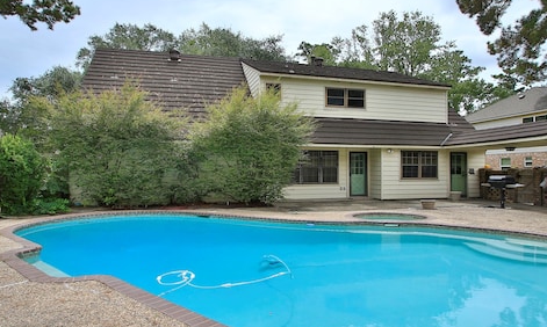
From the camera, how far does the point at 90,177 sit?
38.7ft

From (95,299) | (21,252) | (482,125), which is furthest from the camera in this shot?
(482,125)

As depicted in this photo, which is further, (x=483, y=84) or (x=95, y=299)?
(x=483, y=84)

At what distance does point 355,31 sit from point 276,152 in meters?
23.8

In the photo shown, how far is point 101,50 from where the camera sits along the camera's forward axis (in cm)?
1645

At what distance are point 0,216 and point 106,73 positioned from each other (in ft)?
24.0

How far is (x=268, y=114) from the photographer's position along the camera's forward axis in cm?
1212

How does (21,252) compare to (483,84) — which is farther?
(483,84)

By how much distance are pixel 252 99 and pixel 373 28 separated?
23.5 meters

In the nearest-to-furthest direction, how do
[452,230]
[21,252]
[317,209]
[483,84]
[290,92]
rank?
[21,252] → [452,230] → [317,209] → [290,92] → [483,84]

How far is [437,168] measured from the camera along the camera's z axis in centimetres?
1550

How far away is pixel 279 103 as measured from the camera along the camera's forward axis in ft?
41.4

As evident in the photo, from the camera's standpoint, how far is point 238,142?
1226cm

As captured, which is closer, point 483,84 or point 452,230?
point 452,230

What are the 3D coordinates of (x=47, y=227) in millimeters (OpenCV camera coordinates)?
(-5804, 1656, 9387)

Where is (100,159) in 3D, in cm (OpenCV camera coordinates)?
(-559, -13, 1180)

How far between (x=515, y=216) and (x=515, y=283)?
219 inches

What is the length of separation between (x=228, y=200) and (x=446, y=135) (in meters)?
10.1

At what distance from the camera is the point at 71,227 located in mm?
9569

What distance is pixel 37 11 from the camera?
17.0m

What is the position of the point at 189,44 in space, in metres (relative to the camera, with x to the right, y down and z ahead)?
(-6.45, -9.25, 28.09)

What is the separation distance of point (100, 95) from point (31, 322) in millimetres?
10731

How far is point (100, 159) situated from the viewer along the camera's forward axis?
11.8 m
